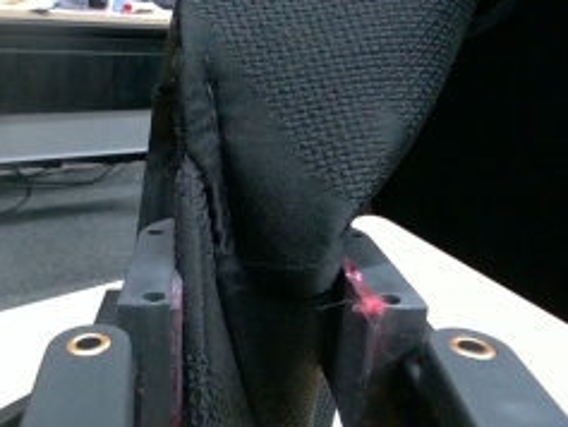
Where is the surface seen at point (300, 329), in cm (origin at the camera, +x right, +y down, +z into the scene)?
(0.3, 2.2, 10.0)

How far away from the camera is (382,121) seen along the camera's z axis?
91 mm

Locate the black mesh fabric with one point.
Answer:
(315, 128)

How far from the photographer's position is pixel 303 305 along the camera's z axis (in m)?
0.097

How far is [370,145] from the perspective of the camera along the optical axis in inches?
3.59

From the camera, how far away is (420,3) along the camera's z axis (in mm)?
91

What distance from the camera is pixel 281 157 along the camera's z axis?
90 mm

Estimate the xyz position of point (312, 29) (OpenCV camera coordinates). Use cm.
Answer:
(0.4, -3.0, 8.8)

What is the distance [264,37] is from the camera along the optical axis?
0.087 m

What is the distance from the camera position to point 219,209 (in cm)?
9.1

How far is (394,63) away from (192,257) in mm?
46

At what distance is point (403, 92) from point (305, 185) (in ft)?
0.073

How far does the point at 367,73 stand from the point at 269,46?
17mm

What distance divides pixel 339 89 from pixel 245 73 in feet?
0.051

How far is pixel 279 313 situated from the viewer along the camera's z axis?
9.7 centimetres
